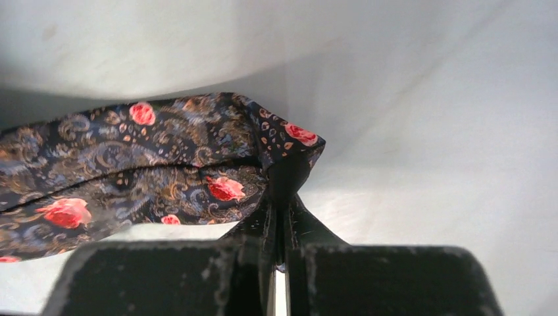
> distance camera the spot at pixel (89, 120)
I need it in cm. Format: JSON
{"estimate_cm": 13.0}
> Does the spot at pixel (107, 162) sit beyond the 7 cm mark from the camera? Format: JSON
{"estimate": true}
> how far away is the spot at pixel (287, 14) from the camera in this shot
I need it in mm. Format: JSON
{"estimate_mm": 109}
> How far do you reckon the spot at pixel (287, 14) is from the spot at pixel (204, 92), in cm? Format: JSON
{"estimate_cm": 4.8}
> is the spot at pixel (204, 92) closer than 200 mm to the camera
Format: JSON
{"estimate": true}
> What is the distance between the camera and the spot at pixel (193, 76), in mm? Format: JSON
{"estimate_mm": 123}
